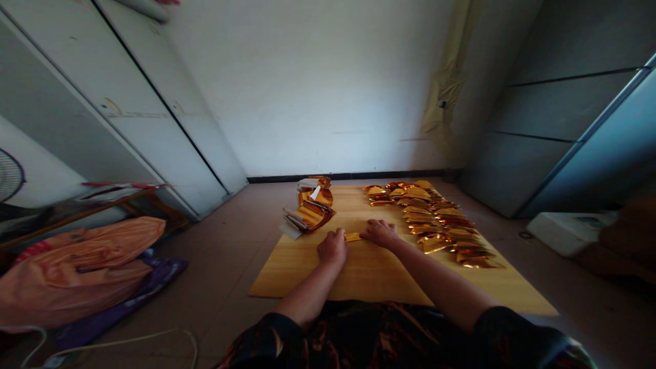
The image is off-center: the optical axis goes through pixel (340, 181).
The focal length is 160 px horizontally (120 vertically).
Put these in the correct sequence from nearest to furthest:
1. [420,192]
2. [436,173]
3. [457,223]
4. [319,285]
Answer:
[319,285] → [457,223] → [420,192] → [436,173]

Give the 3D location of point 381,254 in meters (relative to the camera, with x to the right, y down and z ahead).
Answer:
(0.109, 0.257, 0.430)

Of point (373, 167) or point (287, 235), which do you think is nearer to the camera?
point (287, 235)

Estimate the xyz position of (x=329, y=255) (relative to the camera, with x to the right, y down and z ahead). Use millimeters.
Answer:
(-26, 231, 386)

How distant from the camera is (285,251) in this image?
1.514 ft

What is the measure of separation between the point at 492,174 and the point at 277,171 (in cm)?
209.3

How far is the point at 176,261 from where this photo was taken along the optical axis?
96.0 centimetres

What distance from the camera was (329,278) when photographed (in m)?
0.330

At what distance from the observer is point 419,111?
1.487 m

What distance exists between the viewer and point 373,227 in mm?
457

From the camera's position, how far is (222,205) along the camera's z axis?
5.539 ft

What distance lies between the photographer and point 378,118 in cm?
158.4

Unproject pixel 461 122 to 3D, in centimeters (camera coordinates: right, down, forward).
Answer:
(105.5, -69.1, 140.3)

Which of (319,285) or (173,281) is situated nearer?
(319,285)

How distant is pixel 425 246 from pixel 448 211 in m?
0.210

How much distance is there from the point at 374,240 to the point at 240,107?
191.0cm

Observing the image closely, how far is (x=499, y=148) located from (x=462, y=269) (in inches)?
52.42

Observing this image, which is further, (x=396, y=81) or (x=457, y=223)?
(x=396, y=81)

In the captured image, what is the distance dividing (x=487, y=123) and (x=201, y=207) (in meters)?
2.509

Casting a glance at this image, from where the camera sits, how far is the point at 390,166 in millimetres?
1887

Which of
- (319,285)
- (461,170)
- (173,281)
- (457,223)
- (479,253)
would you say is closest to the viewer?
(319,285)

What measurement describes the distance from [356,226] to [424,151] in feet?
5.319

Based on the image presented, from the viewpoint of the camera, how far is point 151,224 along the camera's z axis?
991 mm
